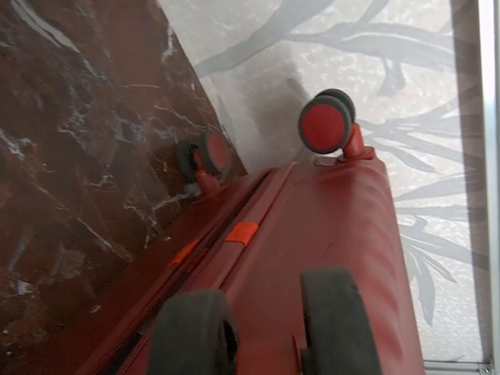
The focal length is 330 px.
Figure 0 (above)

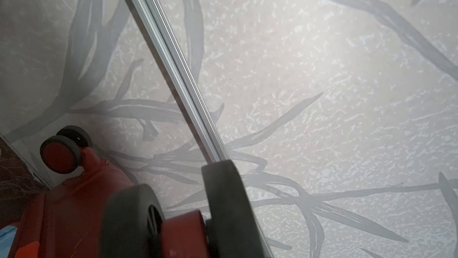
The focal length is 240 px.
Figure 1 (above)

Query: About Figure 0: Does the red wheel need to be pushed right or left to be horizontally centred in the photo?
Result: left
